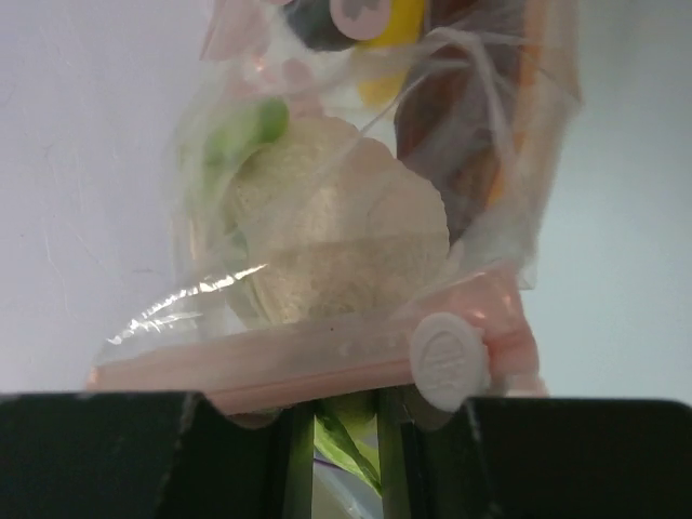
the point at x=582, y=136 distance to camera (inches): 11.2
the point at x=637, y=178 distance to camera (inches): 10.5
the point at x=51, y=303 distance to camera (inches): 24.9
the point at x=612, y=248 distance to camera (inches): 11.7
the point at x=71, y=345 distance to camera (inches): 26.4
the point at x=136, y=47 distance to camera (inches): 23.4
